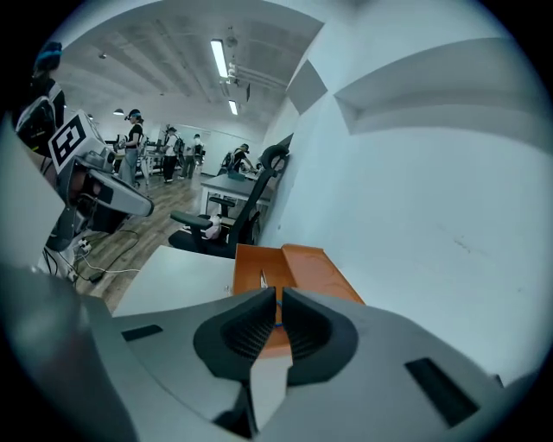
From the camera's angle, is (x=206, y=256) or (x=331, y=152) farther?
(x=331, y=152)

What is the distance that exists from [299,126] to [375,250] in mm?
887

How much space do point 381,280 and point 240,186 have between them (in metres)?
1.43

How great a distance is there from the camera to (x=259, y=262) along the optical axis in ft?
1.18

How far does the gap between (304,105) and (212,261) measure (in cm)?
103.8

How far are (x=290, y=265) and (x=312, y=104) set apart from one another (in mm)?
909

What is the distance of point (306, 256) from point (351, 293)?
15.0 centimetres

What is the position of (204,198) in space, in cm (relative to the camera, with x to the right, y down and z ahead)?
(-70.2, -21.6, 114.4)

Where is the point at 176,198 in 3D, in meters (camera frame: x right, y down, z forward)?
(-2.132, -0.477, 2.336)

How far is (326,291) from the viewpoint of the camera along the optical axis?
249 millimetres

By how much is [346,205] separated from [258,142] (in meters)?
4.79

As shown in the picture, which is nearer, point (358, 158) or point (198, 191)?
point (358, 158)

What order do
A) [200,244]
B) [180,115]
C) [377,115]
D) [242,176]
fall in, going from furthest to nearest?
1. [180,115]
2. [242,176]
3. [200,244]
4. [377,115]

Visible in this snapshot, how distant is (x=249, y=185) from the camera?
5.442ft

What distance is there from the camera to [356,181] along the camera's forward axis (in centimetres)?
49.6

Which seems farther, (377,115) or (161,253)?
(377,115)

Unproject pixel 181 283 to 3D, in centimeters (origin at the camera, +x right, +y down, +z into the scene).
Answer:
(-20.3, 13.2, 22.5)

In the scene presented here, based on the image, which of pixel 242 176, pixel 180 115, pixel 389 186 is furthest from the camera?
pixel 180 115

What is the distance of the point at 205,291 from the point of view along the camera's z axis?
234 millimetres

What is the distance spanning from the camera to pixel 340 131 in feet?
1.81

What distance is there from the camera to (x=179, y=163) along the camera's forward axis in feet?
11.45

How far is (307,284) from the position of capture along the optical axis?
0.26m

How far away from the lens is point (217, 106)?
3.57m
